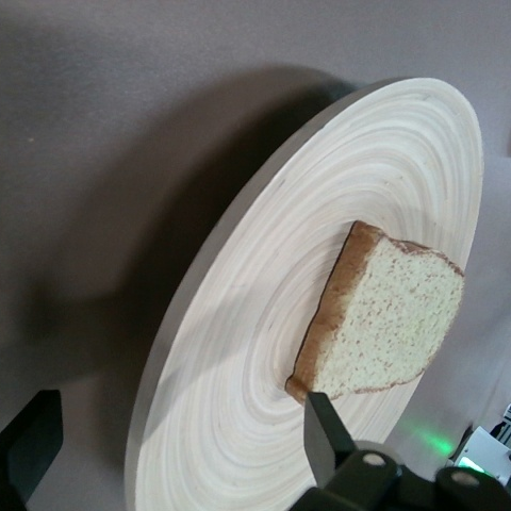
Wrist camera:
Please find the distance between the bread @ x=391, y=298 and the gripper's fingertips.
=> I estimate 0.172 metres.
